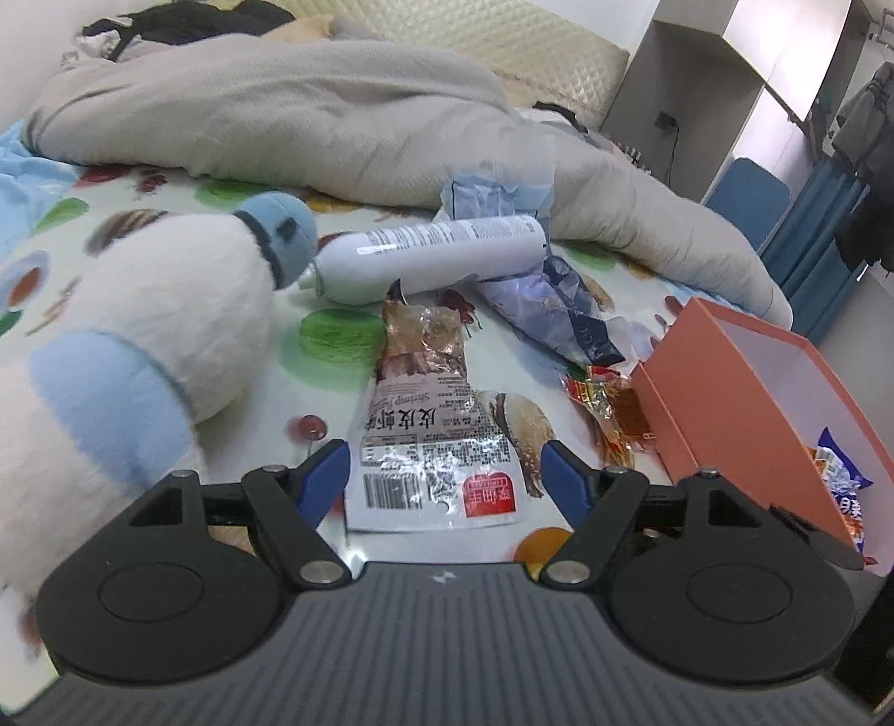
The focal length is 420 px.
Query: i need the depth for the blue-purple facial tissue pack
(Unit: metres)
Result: 0.361 m
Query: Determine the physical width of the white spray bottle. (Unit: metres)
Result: 0.057 m
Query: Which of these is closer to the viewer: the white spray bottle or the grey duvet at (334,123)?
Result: The white spray bottle
